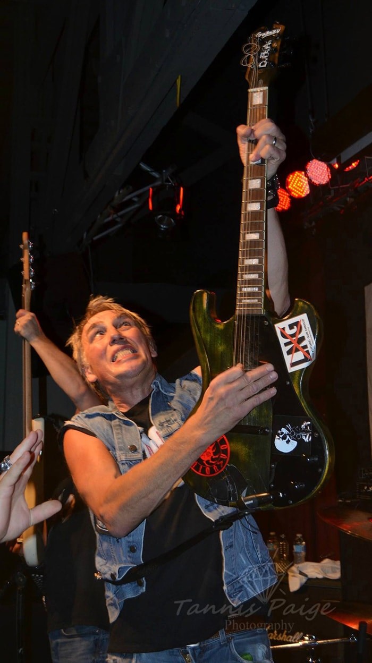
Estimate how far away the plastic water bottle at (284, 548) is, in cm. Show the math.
Endpoints: (284, 534), (283, 561)
Physical size ≈ 24.1 cm
Size in pixels = √((284 - 283)² + (561 - 534)²) = 27 px
Focal length ≈ 630 px
Depth = focal length · physical size / size in pixels = 630 · 24.1 / 27 = 562.3 cm
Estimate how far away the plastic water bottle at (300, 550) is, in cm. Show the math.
Endpoints: (299, 533), (299, 563)
Physical size ≈ 26.5 cm
Size in pixels = 563 - 533 = 30 px
Depth = focal length · physical size / size in pixels = 630 · 26.5 / 30 = 556.5 cm
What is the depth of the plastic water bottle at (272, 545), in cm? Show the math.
Endpoints: (271, 531), (274, 562)
Physical size ≈ 26.3 cm
Size in pixels = √((274 - 271)² + (562 - 531)²) = 31 px
Depth = focal length · physical size / size in pixels = 630 · 26.3 / 31 = 534.5 cm
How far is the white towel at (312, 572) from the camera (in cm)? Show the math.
Endpoints: (287, 580), (340, 565)
Physical size ≈ 40.2 cm
Size in pixels = √((340 - 287)² + (580 - 565)²) = 55 px
Depth = focal length · physical size / size in pixels = 630 · 40.2 / 55 = 460.5 cm
